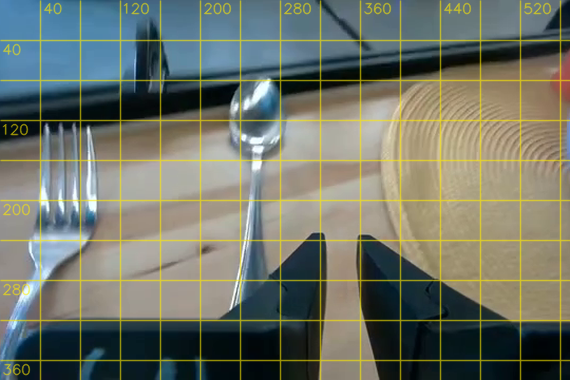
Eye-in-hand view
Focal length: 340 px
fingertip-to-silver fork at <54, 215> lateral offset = Left 6.1 inches
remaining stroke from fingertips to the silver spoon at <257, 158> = 5.5 inches
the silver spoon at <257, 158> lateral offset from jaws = Left 2.1 inches
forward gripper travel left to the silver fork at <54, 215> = 3.0 inches
